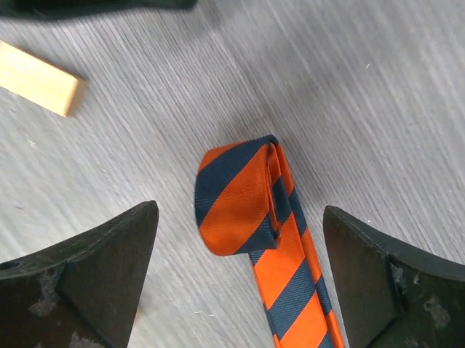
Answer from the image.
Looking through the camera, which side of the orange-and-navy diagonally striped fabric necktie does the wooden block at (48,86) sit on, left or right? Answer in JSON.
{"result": "left"}
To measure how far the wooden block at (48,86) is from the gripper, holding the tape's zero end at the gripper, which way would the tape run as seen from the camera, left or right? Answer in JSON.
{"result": "left"}
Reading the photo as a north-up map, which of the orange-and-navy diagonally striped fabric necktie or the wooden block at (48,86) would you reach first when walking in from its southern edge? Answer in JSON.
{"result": "the orange-and-navy diagonally striped fabric necktie"}
